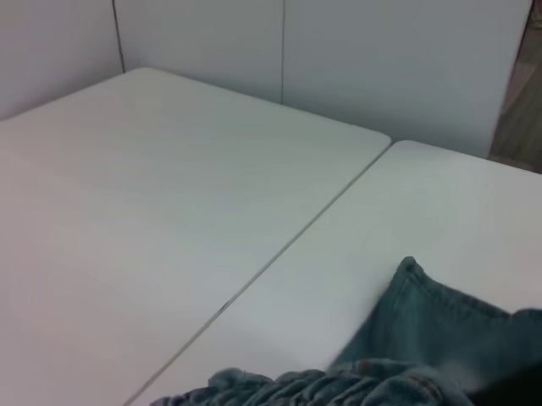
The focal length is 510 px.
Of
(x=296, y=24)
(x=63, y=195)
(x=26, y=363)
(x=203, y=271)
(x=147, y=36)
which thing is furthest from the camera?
(x=147, y=36)

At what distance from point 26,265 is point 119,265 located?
0.356 ft

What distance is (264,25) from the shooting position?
0.909 m

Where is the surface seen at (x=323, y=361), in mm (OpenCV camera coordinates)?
(54, 147, 485)

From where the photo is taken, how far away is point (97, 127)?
899mm

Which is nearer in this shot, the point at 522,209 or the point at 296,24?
the point at 522,209

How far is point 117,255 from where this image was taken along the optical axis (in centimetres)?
61.7

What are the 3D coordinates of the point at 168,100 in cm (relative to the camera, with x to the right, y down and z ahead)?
(-18.4, -20.2, 99.1)

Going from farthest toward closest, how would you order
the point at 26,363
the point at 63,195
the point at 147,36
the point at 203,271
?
the point at 147,36
the point at 63,195
the point at 203,271
the point at 26,363

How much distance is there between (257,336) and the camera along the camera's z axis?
1.674ft

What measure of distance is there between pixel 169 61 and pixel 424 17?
53.5 cm

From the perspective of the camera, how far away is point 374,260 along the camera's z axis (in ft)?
1.968

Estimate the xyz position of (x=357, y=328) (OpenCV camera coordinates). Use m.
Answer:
(0.092, 0.123, 0.517)

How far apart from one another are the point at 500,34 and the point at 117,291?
0.608m

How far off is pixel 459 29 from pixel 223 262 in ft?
1.569

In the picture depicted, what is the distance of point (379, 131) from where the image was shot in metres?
0.896

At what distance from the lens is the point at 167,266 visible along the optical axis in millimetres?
598

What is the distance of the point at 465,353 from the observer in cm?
48.4

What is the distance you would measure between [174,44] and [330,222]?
0.581m

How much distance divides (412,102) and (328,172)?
0.654ft

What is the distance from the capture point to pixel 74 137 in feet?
2.853

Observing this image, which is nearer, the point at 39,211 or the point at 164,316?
the point at 164,316
